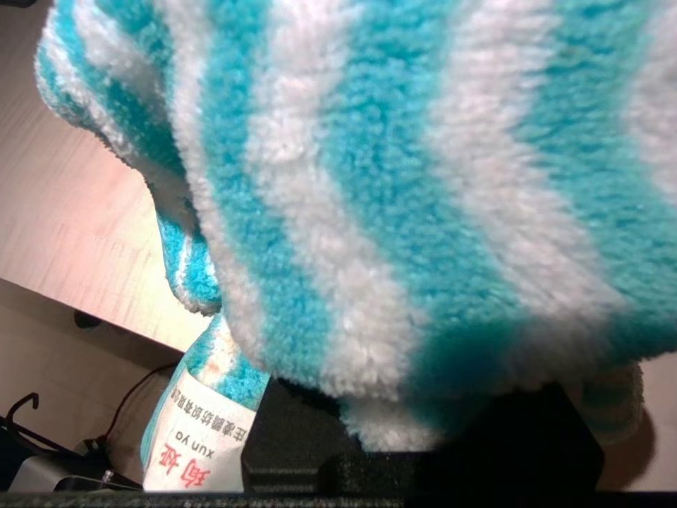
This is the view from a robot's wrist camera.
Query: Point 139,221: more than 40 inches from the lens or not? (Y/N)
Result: N
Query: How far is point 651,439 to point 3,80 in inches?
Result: About 29.4 inches
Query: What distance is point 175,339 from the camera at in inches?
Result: About 15.3 inches
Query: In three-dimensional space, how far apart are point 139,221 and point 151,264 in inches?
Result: About 2.0 inches
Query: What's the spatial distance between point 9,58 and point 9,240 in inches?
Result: About 10.5 inches
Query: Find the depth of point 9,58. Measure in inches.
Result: About 22.8 inches
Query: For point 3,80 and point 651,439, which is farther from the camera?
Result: Point 3,80
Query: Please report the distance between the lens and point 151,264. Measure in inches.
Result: About 16.5 inches
